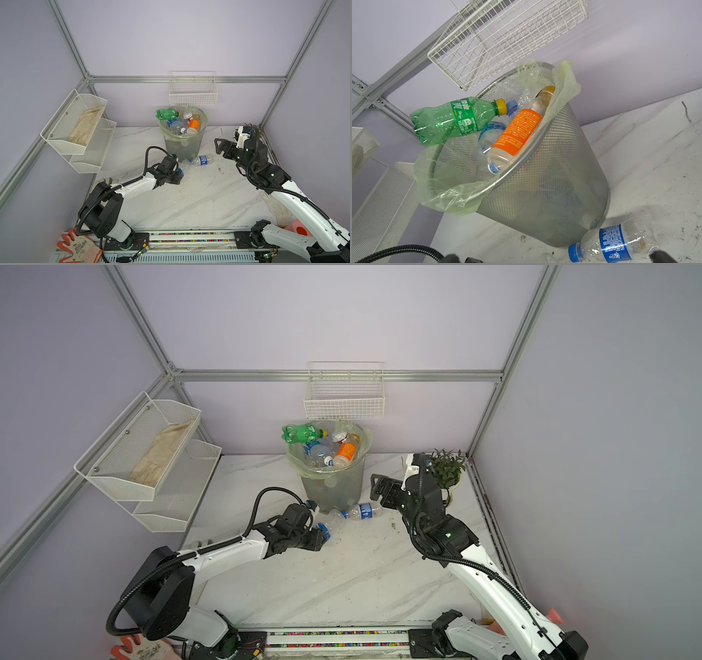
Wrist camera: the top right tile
Q: Is the closest approach of the TCP's axis to the bin seen at (549,197) within 50 mm?
A: No.
Q: How much more forward travel do the fingers need to be level with the bin seen at (549,197) (mm)?
A: 171 mm.
